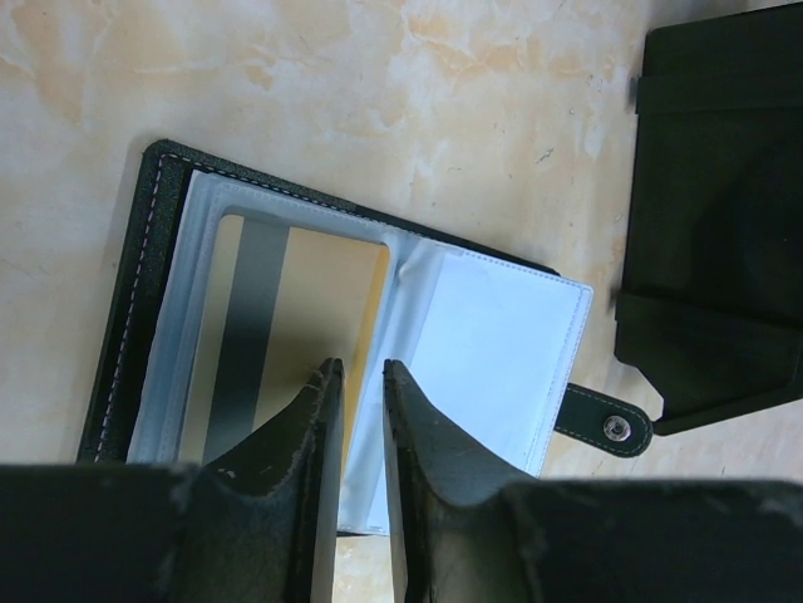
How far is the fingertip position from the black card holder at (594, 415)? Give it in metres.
0.114
